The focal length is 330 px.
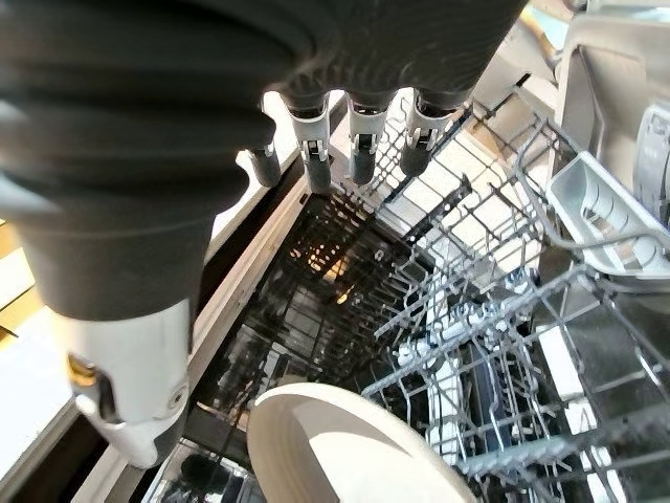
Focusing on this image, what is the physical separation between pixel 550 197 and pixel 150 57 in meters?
0.383

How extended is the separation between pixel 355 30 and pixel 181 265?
0.056 meters

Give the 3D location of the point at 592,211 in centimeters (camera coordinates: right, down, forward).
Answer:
(26.5, -5.5, 32.2)

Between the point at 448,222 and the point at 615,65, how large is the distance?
0.286 metres

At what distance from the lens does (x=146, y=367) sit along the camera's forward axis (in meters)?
0.071

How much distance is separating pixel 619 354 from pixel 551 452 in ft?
0.375

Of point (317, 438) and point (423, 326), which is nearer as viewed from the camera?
point (317, 438)

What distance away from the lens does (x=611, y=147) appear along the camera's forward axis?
0.436 metres

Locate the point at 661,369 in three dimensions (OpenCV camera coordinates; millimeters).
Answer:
(231, 69, 220)

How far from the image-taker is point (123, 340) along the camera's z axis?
65mm

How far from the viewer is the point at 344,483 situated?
10.18 inches

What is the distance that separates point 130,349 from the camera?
67 mm

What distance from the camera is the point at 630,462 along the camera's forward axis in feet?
0.671

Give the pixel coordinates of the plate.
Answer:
(345,450)

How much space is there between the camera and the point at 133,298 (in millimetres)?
62

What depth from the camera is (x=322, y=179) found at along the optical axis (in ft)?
0.618

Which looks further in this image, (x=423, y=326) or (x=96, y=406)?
(x=423, y=326)

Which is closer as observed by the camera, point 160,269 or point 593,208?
point 160,269
